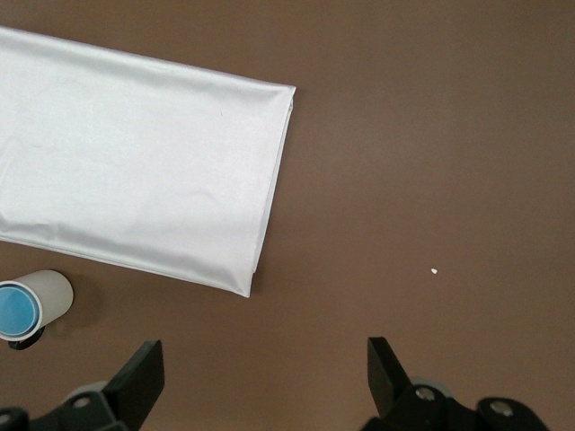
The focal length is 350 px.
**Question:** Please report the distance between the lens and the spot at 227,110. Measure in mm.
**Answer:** 565 mm

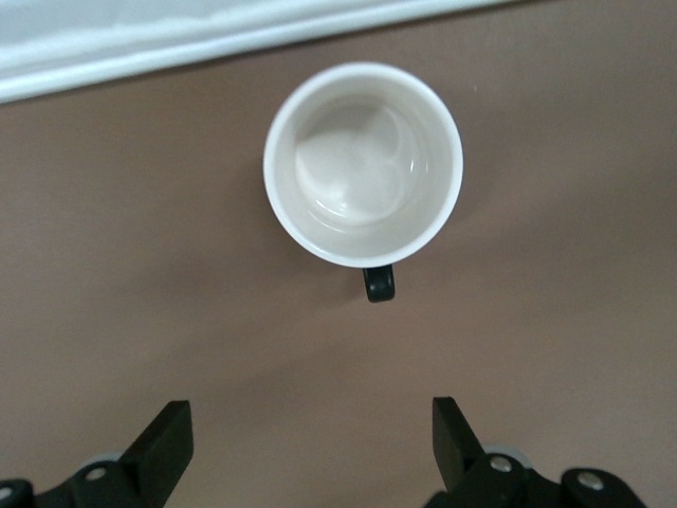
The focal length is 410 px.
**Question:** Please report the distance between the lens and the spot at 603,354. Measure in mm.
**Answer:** 300 mm

